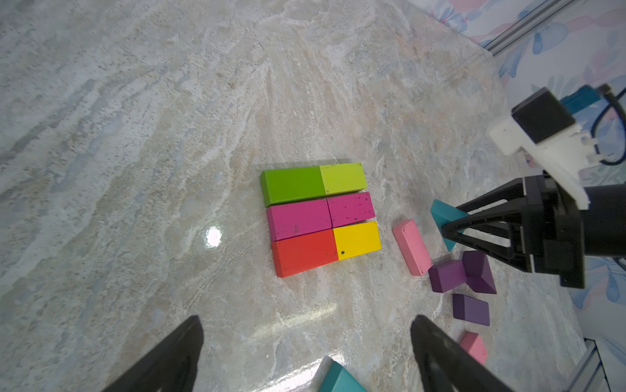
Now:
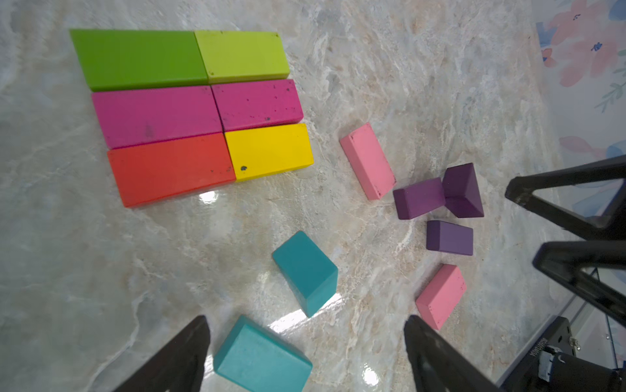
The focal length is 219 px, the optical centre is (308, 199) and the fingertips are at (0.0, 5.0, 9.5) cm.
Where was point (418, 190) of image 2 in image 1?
[446, 269]
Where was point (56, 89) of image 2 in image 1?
[246, 200]
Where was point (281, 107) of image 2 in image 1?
[363, 211]
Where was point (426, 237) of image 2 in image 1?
[452, 308]
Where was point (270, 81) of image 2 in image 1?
[356, 194]
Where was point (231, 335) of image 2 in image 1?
[329, 376]
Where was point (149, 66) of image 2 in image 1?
[298, 189]
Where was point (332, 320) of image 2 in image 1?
[390, 372]
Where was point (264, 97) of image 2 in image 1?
[354, 205]
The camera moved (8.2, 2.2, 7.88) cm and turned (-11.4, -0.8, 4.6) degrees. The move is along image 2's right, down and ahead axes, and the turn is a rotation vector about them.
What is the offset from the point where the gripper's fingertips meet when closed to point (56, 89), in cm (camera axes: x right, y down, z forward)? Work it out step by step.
Same point in image 1: (246, 200)
Lens distortion: small
With the camera's turn undone = (246, 200) rotated by (11.4, 0.8, -4.6) degrees = (247, 161)
Shift in x = 247 - 56 = 191 px
Pixels from centre = 247 - 308 = -61 px
Depth = (focal length · move right - pixels from centre · move ahead) / shift = (219 · 8.2 - (-61) · 7.88) / 191 = (1795.8 - (-480.68)) / 191 = 2276.48 / 191 = 11.9 cm
Right of the camera ≈ -13.7 cm
Down from the camera ≈ -5.6 cm
Offset = (right, down, depth) - fingertips = (-13.7, -5.6, 11.9) - (0.0, 5.0, 9.5) = (-13.7, -10.6, 2.4) cm
Between the fingers? no
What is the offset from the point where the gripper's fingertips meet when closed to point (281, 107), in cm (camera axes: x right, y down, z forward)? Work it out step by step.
Same point in image 1: (363, 211)
Lens distortion: small
With the camera's turn undone = (363, 211) rotated by (11.4, 0.8, -4.6) degrees = (366, 163)
Shift in x = 366 - 281 = 85 px
Pixels from centre = 366 - 308 = 58 px
Depth = (focal length · move right - pixels from centre · move ahead) / shift = (219 · 8.2 - 58 · 7.88) / 85 = (1795.8 - 457.04) / 85 = 1338.76 / 85 = 15.8 cm
Right of the camera ≈ -1.9 cm
Down from the camera ≈ -6.2 cm
Offset = (right, down, depth) - fingertips = (-1.9, -6.2, 15.8) - (0.0, 5.0, 9.5) = (-1.9, -11.2, 6.3) cm
Between the fingers? no
